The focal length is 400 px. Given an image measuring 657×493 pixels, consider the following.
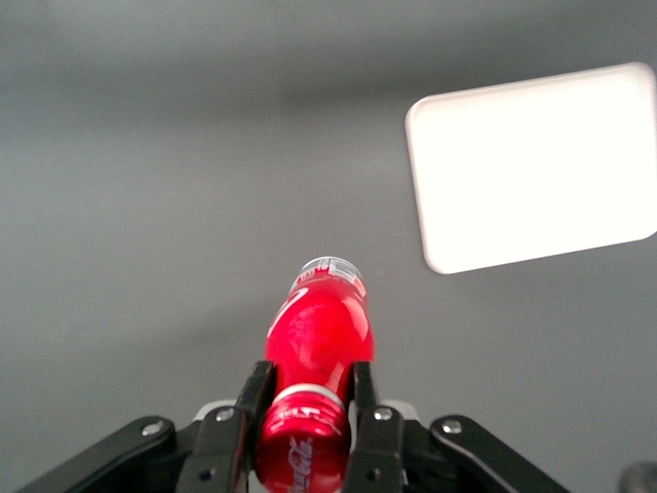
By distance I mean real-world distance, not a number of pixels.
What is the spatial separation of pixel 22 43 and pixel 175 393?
1.804 feet

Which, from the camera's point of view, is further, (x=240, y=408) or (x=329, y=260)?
(x=329, y=260)

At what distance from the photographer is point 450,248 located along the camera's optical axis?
1.991 ft

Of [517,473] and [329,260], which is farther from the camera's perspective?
[329,260]

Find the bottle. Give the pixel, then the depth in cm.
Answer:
(319, 329), 16.8 cm

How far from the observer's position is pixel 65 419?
2.000 feet

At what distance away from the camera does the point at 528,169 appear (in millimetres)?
600

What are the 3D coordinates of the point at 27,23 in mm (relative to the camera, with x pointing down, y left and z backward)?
(-310, 424, -545)

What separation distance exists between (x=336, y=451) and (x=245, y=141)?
52.1cm

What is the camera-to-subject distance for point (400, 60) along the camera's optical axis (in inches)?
22.62

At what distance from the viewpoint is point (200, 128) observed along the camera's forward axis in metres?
0.571

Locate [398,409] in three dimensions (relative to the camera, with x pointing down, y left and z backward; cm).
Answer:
(4.8, -1.9, -11.6)

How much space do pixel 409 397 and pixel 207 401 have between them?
0.319 metres

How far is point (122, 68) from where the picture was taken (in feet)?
1.826

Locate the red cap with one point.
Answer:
(305,437)

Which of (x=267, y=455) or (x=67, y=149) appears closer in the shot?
(x=267, y=455)

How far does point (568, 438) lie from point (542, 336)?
18.6 cm

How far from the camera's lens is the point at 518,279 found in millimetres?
622

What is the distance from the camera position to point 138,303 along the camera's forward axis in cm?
59.6
